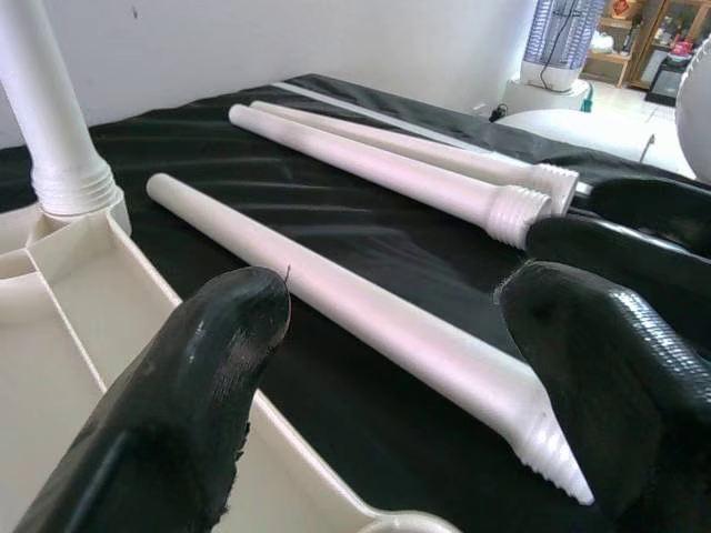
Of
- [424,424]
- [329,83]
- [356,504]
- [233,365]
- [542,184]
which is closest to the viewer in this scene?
[233,365]

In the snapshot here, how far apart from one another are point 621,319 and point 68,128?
32.8 centimetres

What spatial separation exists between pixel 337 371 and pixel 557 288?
0.663 ft

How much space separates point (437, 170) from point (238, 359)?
0.35 meters

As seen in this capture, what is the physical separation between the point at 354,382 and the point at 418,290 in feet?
0.32

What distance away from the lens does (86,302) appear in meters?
0.29

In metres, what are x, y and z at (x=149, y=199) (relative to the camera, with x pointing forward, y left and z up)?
(0.422, 0.199, 0.061)

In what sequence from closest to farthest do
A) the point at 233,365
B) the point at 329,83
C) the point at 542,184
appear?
the point at 233,365 < the point at 542,184 < the point at 329,83

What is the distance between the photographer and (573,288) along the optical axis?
0.08 m

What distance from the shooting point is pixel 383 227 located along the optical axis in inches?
15.96

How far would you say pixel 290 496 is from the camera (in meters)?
0.20

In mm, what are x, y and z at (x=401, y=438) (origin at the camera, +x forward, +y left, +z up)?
(232, -22, -91)

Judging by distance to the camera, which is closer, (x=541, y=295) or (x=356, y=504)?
(x=541, y=295)

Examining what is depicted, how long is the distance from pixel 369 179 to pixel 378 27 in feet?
1.81

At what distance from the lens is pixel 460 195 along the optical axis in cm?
37.6

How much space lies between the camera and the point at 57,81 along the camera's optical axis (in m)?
0.27

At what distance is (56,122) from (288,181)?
22.8 centimetres

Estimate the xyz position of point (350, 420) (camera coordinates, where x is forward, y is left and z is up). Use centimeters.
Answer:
(24.0, 0.5, -8.5)

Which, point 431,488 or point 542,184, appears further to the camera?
point 542,184

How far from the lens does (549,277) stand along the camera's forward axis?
86 millimetres

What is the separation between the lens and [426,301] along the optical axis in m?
0.32

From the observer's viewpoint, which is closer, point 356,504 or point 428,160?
point 356,504

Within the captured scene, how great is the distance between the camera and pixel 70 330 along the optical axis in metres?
0.27
